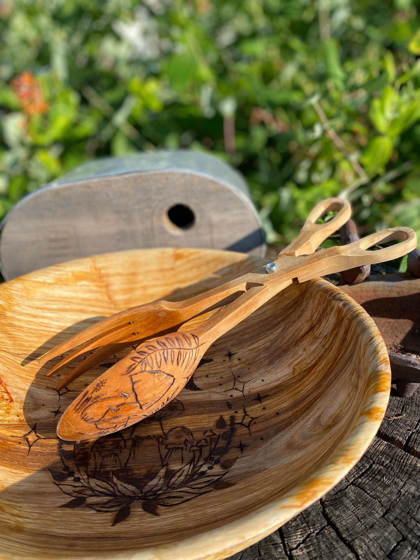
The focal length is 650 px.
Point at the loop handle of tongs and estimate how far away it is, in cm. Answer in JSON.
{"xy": [318, 230], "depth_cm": 45.3}
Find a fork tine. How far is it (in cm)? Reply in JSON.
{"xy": [94, 332], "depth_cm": 41.7}
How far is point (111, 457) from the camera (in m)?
0.397
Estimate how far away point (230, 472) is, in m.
0.376
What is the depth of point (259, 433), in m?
0.392
